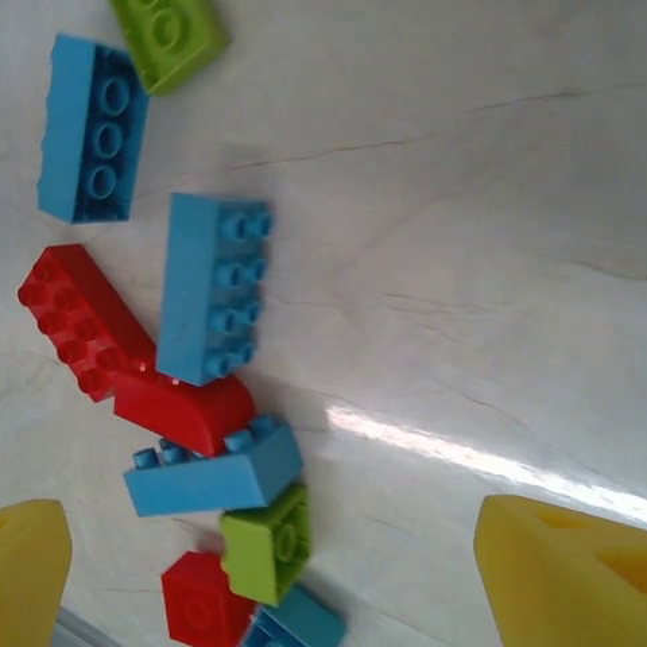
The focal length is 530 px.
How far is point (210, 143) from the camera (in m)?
0.197
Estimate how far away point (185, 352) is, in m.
0.182
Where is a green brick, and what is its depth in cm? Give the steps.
Position in the image: (266, 539)
Opposite edges: (263, 509), (271, 605)
Size in the image = √((271 − 263)² + (605 − 509)²) = 96 px
Real size ≈ 3.4 cm
Distance from the camera = focal length × real size / size in the image = 530 × 3.4 / 96 = 18.8 cm
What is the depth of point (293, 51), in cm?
17.5
